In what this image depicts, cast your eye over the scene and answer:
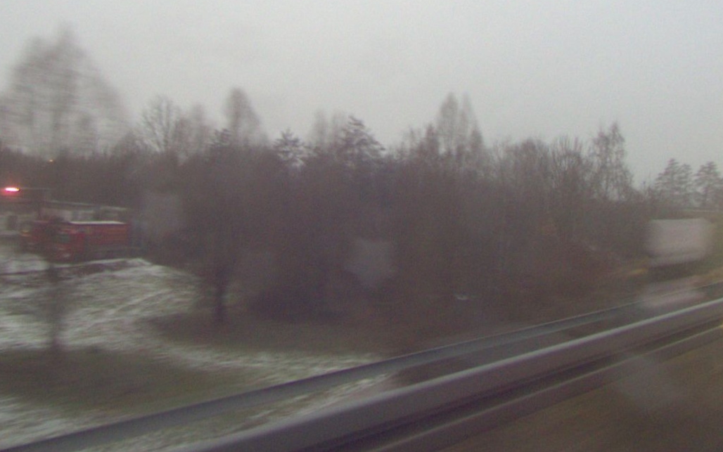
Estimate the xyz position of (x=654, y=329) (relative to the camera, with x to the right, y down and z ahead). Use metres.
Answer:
(4.57, 1.55, 11.66)

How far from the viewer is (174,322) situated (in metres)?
46.2

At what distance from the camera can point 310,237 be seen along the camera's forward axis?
5057 centimetres

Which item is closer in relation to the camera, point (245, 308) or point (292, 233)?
point (245, 308)

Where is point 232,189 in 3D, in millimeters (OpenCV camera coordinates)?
(-8059, -2171, 42948)

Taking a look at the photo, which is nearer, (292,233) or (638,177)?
(292,233)

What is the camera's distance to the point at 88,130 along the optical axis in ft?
113

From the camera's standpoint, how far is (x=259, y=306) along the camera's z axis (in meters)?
50.5

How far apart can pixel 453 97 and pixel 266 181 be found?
15174mm

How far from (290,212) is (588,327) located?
3000 cm

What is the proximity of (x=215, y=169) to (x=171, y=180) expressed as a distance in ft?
11.3

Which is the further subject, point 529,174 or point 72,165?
point 529,174

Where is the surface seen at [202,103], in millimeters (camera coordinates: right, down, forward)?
(-10863, -8040, 46489)

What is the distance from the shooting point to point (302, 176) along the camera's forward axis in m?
50.8

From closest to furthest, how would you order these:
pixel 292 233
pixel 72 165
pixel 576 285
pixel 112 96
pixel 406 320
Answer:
1. pixel 406 320
2. pixel 576 285
3. pixel 72 165
4. pixel 112 96
5. pixel 292 233

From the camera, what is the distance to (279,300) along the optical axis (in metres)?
52.6

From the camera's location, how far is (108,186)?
31149 mm

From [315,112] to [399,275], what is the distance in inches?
1138

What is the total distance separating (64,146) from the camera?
30.1m

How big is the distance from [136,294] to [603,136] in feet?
128

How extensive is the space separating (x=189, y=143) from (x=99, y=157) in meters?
14.5

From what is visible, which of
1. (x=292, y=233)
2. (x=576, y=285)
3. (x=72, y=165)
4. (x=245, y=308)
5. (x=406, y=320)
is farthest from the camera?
(x=292, y=233)

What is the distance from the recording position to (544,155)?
57.1 meters
